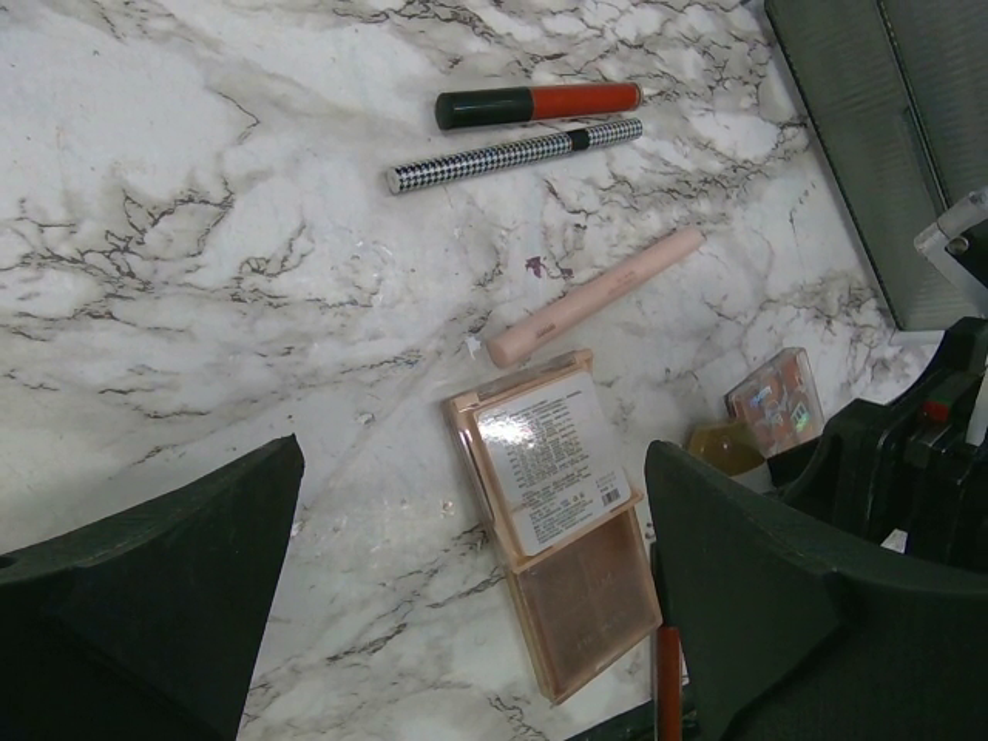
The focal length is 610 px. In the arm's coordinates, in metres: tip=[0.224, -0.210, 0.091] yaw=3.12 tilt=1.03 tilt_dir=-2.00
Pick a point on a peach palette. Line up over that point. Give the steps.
Peach palette: at (548, 463)
Spot straight below the gripper: (358, 438)
Offset right in the picture ≈ 0.072 m
Offset up in the picture ≈ -0.012 m
Picture right, in the arm's axes = (cos(yaw), sin(yaw)) = (cos(3.12), sin(3.12)) = (-1.000, 0.022)
Picture up, in the arm's axes = (-sin(yaw), cos(yaw)) = (-0.022, -1.000)
Move = offset right · picture right + offset up · picture up = 0.072 · (-1.000, 0.022) + (-0.012) · (-0.022, -1.000) = (-0.072, 0.014) m
New position = tip + move = (0.224, -0.210) + (-0.072, 0.014) = (0.152, -0.196) m
Distance to move = √((-0.072)² + 0.014²) = 0.073 m
Lined up before the move (within 0.02 m)? 0.073 ≥ 0.02, so no
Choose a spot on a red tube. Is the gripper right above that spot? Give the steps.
Red tube: at (537, 105)
Spot straight below the gripper: (358, 438)
Offset right in the picture ≈ 0.068 m
Offset up in the picture ≈ 0.132 m
Picture right, in the arm's axes = (cos(yaw), sin(yaw)) = (cos(3.12), sin(3.12)) = (-1.000, 0.022)
Picture up, in the arm's axes = (-sin(yaw), cos(yaw)) = (-0.022, -1.000)
Move = offset right · picture right + offset up · picture up = 0.068 · (-1.000, 0.022) + 0.132 · (-0.022, -1.000) = (-0.071, -0.131) m
New position = tip + move = (0.224, -0.210) + (-0.071, -0.131) = (0.153, -0.341) m
Distance to move = √((-0.071)² + (-0.131)²) = 0.149 m
Lined up (within 0.02 m)? 0.149 ≥ 0.02, so no
